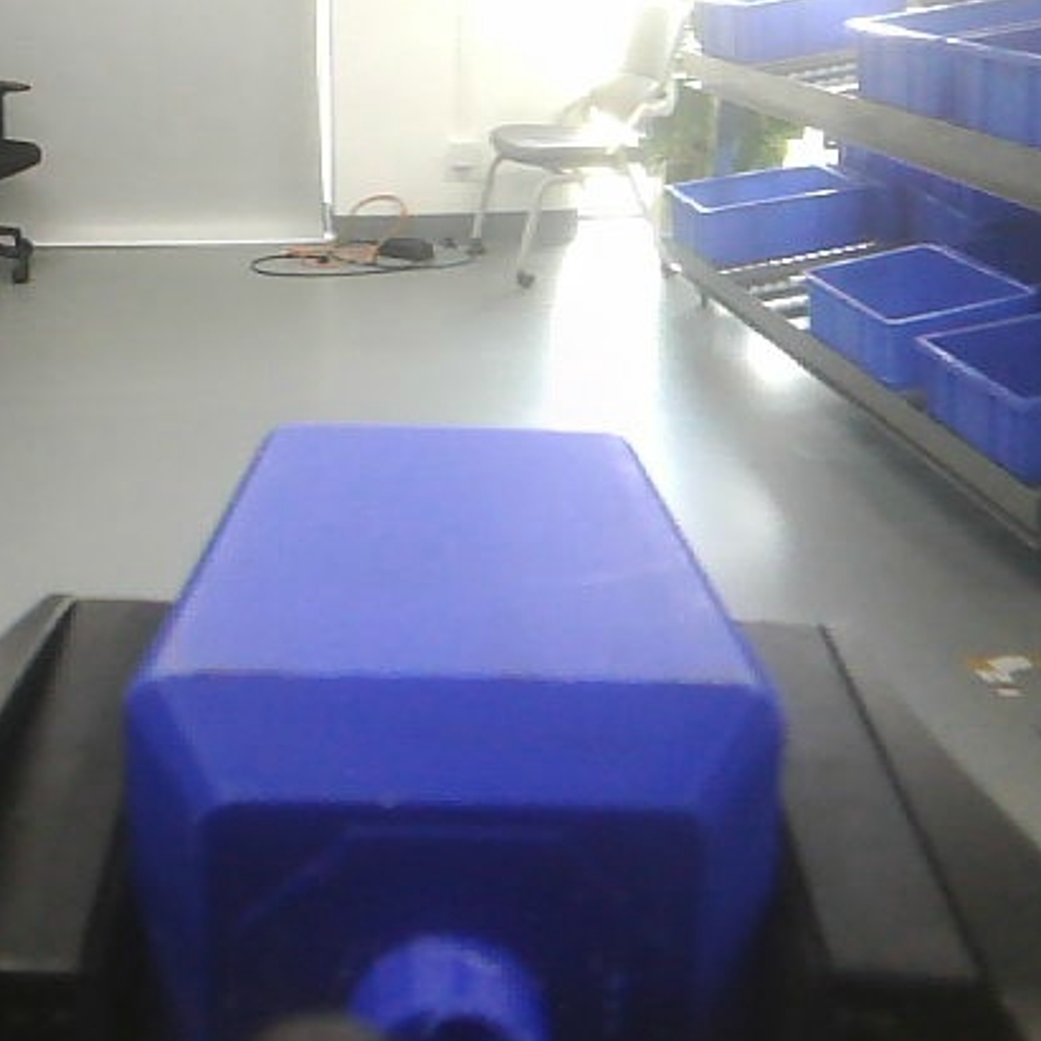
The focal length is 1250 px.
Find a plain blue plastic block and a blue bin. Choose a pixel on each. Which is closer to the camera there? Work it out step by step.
Plain blue plastic block: at (454, 728), depth ≈ 7.3 cm
Blue bin: at (915, 277), depth ≈ 270.9 cm
Comparison: 7.3 < 270.9
Closer to the camera: plain blue plastic block
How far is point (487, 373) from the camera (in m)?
3.132
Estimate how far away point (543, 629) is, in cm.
8.2
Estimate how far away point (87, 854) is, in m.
0.079
